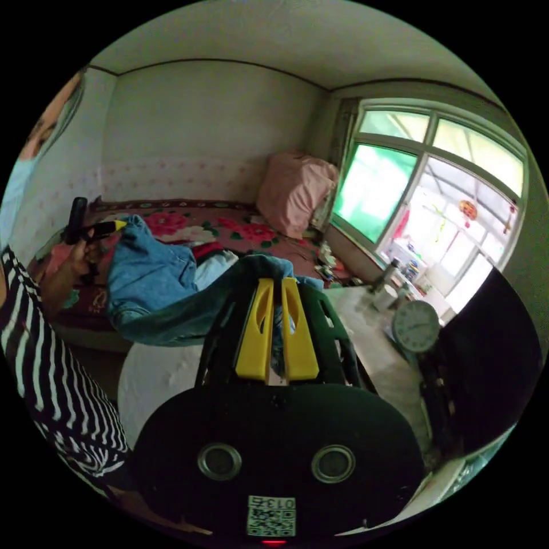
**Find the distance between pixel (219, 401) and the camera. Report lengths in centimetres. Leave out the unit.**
4.3

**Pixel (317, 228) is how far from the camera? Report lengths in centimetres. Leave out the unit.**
180.0

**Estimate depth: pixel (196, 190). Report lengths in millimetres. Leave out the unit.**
1946

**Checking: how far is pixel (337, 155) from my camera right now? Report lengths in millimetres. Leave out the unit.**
1489

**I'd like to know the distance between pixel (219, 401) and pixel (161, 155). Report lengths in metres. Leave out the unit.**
2.666

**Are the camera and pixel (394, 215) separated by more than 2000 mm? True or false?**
False

